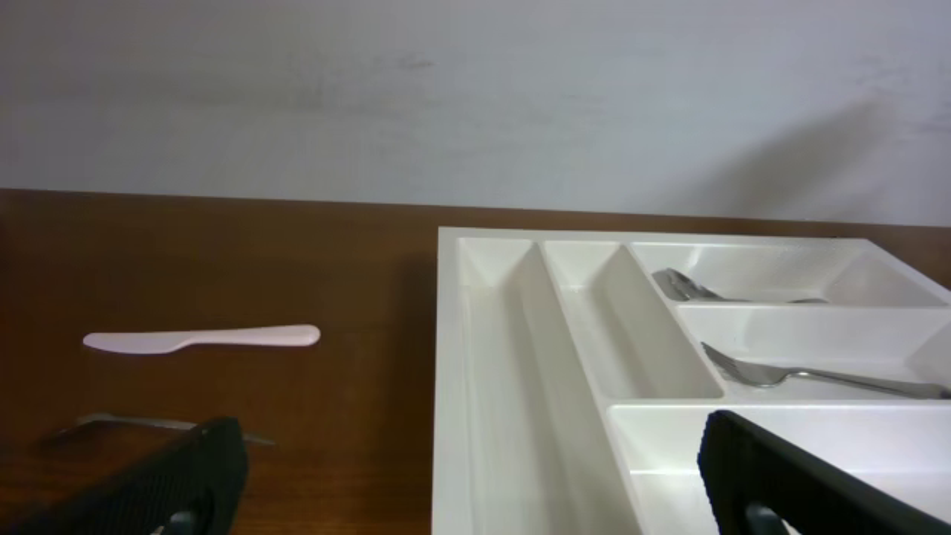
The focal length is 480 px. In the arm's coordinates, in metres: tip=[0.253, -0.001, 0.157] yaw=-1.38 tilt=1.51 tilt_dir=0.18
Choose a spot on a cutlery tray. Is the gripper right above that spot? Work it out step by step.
Cutlery tray: pixel (583, 387)
Going straight down, the gripper lands: below the image
Gap right in the image ≈ 0.075 m
Gap up in the image ≈ 0.157 m
Image right, in the arm's axes = (cos(yaw), sin(yaw)) = (cos(-1.38), sin(-1.38)) = (0.190, -0.982)
Image up, in the arm's axes = (-sin(yaw), cos(yaw)) = (0.982, 0.190)
Move = gap right × image right + gap up × image up = 0.075 × (0.190, -0.982) + 0.157 × (0.982, 0.190) = (0.168, -0.044) m
Target = tip + move = (0.253, -0.001) + (0.168, -0.044) = (0.421, -0.045) m
Length of the move = √(0.168² + (-0.044)²) = 0.174 m
Lined up (within 0.02 m)? 0.174 ≥ 0.02, so no
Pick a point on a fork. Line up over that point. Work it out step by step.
Fork: pixel (754, 373)
Going straight down, the gripper lands: below the image
Gap right in the image ≈ 0.230 m
Gap up in the image ≈ 0.220 m
Image right, in the arm's axes = (cos(yaw), sin(yaw)) = (cos(-1.38), sin(-1.38)) = (0.190, -0.982)
Image up, in the arm's axes = (-sin(yaw), cos(yaw)) = (0.982, 0.190)
Move = gap right × image right + gap up × image up = 0.230 × (0.190, -0.982) + 0.220 × (0.982, 0.190) = (0.260, -0.184) m
Target = tip + move = (0.253, -0.001) + (0.260, -0.184) = (0.513, -0.185) m
Length of the move = √(0.260² + (-0.184)²) = 0.319 m
Lined up before the move (within 0.02 m)? 0.319 ≥ 0.02, so no
